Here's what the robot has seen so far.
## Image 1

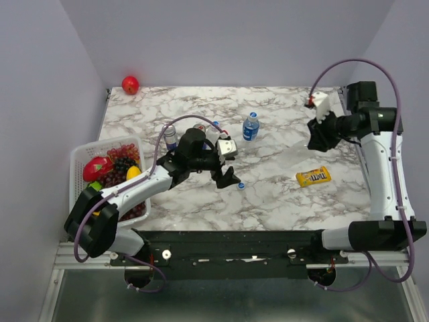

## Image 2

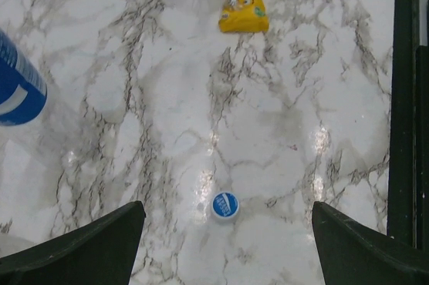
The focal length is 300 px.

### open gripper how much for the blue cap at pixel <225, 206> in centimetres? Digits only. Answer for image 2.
2.6

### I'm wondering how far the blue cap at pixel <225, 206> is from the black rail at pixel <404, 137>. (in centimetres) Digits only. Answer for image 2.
22.9

